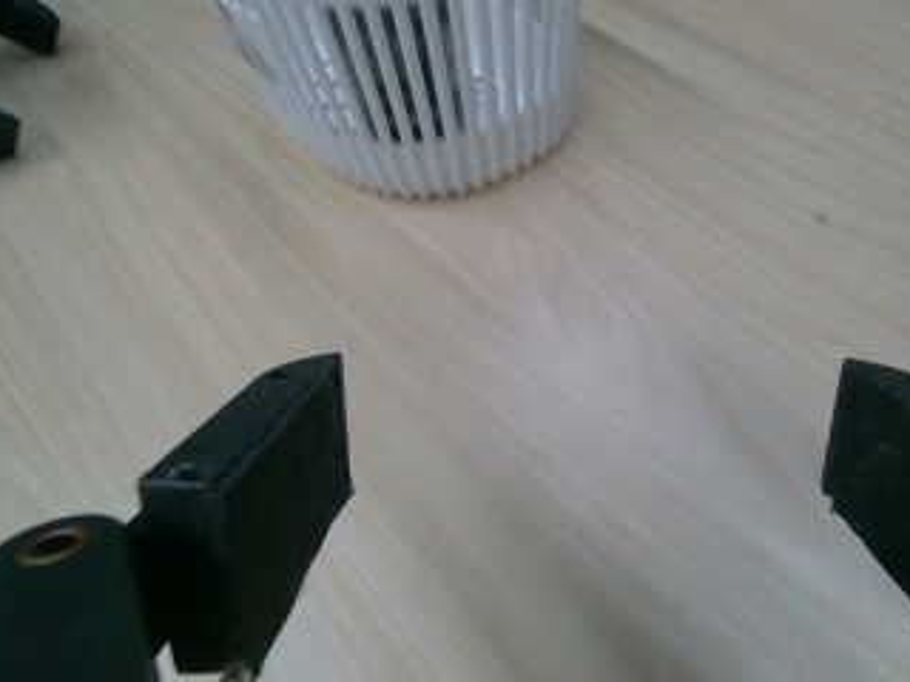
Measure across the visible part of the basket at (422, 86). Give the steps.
Actual span ≈ 11.6 cm
Edges: (265, 98), (573, 98)
Apparent span = 573 − 265 = 308 px
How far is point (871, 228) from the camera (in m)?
0.23
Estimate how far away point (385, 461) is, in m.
0.19
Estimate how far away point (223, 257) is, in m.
0.24
